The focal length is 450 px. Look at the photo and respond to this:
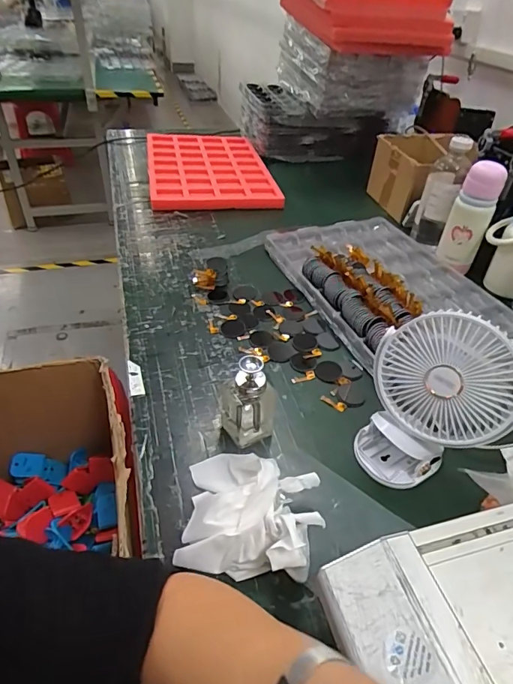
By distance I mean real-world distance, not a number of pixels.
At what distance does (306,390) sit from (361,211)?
0.754m

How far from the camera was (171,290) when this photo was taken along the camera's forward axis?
2.781 feet

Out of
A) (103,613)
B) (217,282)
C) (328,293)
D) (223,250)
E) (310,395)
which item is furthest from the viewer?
(223,250)

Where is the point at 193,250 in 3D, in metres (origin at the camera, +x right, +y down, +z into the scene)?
(-0.137, -0.201, 0.979)

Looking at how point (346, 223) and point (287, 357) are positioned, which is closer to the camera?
point (287, 357)

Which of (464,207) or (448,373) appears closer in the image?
(448,373)

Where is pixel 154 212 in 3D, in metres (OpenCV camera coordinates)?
(-0.261, -0.330, 1.143)

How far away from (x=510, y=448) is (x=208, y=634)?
0.470m

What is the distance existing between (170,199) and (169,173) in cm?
17.3

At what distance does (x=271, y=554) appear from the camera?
1.362ft

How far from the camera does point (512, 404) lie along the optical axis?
46.4 centimetres

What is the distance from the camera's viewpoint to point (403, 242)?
1010 mm

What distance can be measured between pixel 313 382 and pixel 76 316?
1813 millimetres

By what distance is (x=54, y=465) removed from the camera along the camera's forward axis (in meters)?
0.671

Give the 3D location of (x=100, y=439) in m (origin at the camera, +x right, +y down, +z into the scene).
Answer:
(-0.235, 0.148, 0.677)

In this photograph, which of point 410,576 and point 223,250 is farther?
point 223,250

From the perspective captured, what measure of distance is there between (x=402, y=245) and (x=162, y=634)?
894mm

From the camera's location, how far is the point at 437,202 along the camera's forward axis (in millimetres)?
946

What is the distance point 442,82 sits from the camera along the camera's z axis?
1390 millimetres

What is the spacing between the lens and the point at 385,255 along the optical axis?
956 millimetres

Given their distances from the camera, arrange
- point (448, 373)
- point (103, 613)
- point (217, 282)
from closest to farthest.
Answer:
point (103, 613), point (448, 373), point (217, 282)

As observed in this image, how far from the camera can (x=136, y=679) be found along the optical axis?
11.49 inches

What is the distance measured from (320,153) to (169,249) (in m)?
0.838
